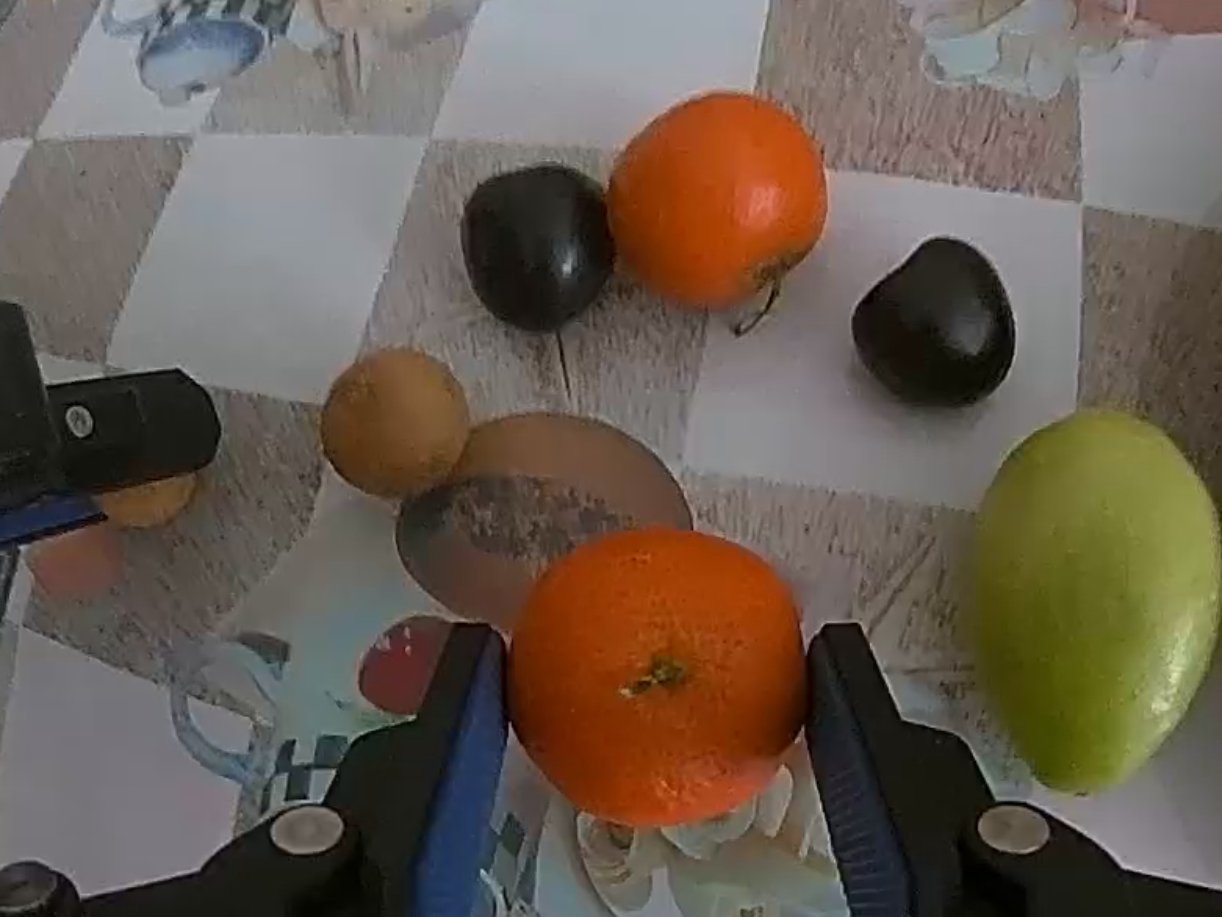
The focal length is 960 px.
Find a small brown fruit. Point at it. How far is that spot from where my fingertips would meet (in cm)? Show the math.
Where the fingertips would meet: pixel (654, 669), depth ≈ 12.9 cm
Small brown fruit: pixel (395, 420), depth ≈ 15.0 cm
Forward = object depth - fingertip depth = 15.0 - 12.9 = 2.1 cm
Right of the fingertips ≈ -4.1 cm
Down from the fingertips ≈ -3.4 cm
Distance = sqrt(forward^2 + right^2 + down^2) = sqrt(2.1^2 + (-4.1)^2 + (-3.4)^2) = 5.7 cm
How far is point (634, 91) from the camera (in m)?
0.19
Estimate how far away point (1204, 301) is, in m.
0.15
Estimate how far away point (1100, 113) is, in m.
0.17
